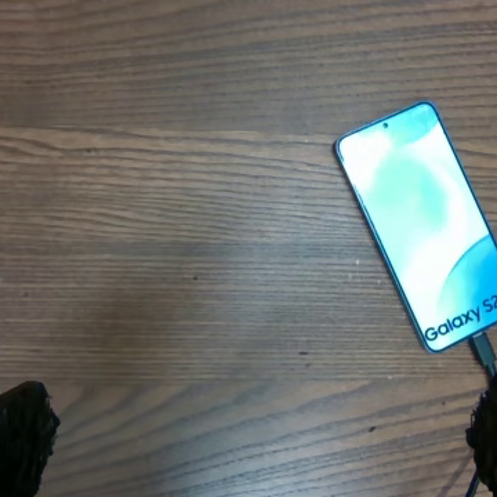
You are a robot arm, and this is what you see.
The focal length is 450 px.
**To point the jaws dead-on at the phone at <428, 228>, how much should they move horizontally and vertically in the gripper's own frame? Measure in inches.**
4.1 inches right, then 1.8 inches down

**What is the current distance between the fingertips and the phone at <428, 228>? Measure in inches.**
About 9.2 inches

